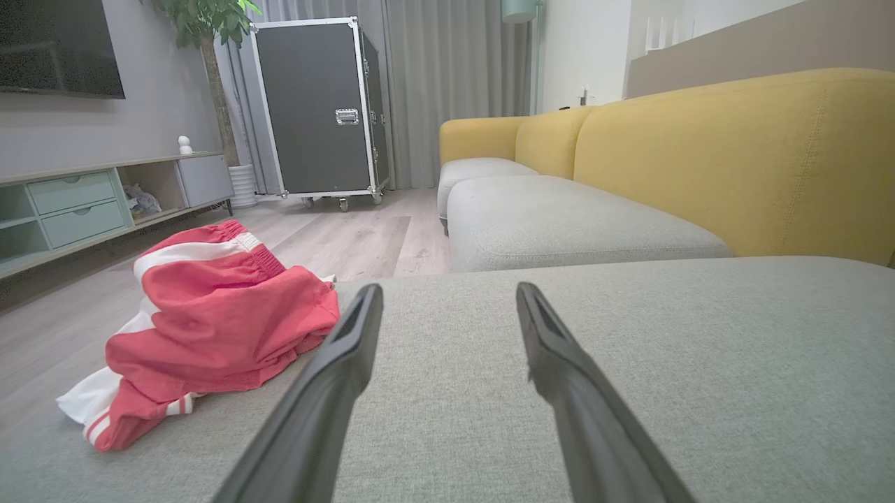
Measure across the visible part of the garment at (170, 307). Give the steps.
Actual span ≈ 12.5 cm
Endpoints: (137, 259), (226, 390)
Span in pixels = √((226 - 137)² + (390 - 259)²) = 158 px
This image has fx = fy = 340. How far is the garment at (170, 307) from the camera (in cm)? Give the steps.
Distance = focal length × actual span / span in pixels = 340 × 12.5 / 158 = 26.9 cm
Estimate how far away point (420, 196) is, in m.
3.250
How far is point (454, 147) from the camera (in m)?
2.858
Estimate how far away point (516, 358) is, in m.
0.289
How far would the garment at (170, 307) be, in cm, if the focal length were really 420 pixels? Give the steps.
Distance = focal length × actual span / span in pixels = 420 × 12.5 / 158 = 33.2 cm
